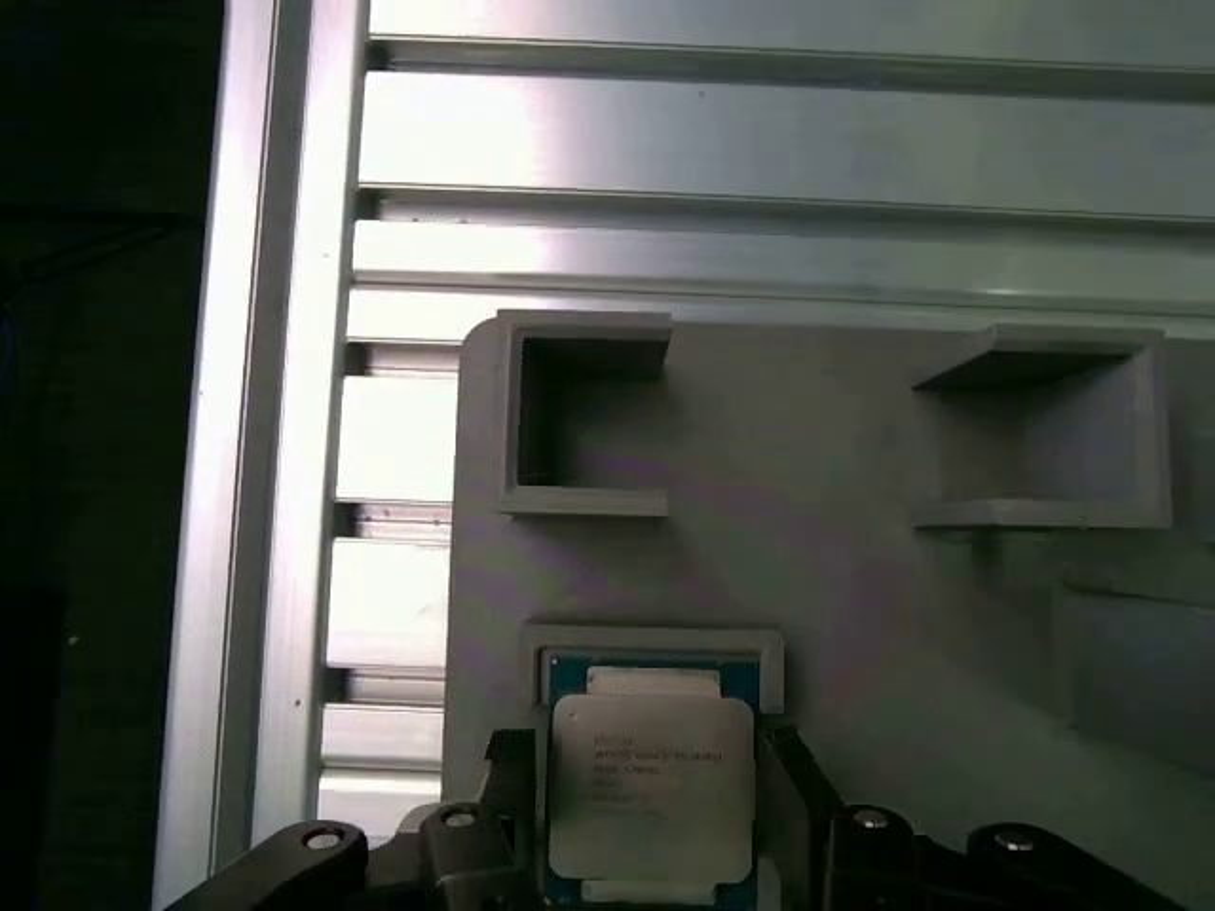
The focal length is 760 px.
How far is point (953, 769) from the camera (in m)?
0.17
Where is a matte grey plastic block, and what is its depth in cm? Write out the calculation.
Location: (1048, 416)
Edges: (933, 427), (1166, 427)
Size in the image = 1166 − 933 = 233 px
Physical size ≈ 4.8 cm
Distance from the camera = focal length × physical size / size in the image = 760 × 4.8 / 233 = 15.7 cm
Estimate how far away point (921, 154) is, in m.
0.19
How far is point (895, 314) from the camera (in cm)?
19.0
